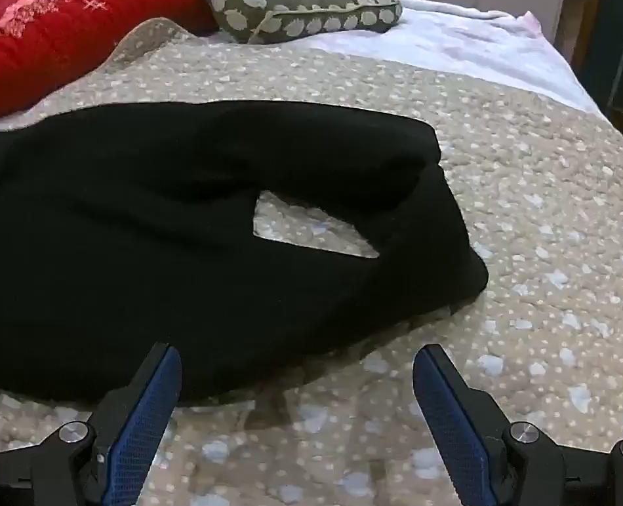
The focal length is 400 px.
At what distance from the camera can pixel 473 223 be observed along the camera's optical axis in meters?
0.287

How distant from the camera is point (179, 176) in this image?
0.263 m

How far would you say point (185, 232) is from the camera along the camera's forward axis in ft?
0.743

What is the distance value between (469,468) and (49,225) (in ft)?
0.852

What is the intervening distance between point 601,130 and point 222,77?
0.554 meters

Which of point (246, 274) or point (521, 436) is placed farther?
point (246, 274)

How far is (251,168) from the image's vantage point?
0.278 metres

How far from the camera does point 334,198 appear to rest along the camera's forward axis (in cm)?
26.7

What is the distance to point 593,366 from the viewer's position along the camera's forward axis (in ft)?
0.628

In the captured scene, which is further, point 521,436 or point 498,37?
point 498,37

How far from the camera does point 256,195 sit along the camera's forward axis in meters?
0.283

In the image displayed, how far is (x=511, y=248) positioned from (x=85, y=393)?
0.922 feet

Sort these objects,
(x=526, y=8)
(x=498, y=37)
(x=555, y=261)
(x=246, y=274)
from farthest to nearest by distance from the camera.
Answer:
(x=526, y=8) → (x=498, y=37) → (x=555, y=261) → (x=246, y=274)

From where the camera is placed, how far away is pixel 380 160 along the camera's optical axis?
23.0 centimetres

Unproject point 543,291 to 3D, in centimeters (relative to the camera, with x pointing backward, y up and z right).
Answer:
(-23.8, -2.6, 15.5)

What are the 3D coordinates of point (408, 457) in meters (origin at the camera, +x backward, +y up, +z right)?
(-0.159, -0.090, 0.044)

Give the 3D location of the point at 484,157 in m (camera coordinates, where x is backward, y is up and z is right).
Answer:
(-0.360, 0.091, 0.168)

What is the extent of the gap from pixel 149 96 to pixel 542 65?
0.841 m

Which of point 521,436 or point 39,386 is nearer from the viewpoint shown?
point 521,436

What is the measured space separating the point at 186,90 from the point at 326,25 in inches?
14.29

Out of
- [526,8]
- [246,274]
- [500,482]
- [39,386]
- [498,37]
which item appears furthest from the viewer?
[526,8]

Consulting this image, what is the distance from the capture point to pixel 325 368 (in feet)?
0.628

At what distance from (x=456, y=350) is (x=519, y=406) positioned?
4.7cm
